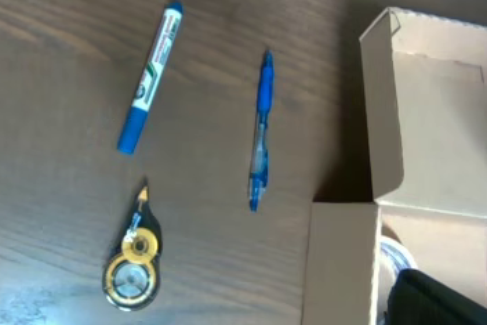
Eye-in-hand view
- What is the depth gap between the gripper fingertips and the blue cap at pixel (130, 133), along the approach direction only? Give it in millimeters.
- Approximately 267 mm.
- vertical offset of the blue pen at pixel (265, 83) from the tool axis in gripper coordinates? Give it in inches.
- 2.6 in down.
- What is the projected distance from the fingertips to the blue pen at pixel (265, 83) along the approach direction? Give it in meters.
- Approximately 0.315 m.
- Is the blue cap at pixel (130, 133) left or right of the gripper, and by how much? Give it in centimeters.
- 4.0 cm to the left.
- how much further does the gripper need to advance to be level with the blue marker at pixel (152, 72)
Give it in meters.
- Approximately 0.296 m.
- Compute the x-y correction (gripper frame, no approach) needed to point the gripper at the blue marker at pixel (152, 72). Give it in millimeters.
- 22 mm to the left, 50 mm down.
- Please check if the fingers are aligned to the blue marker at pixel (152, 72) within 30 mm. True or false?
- False.
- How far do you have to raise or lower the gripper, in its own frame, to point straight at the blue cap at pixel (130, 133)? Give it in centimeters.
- 9.3 cm down.
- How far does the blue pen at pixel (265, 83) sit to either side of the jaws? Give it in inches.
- 3.1 in to the right.
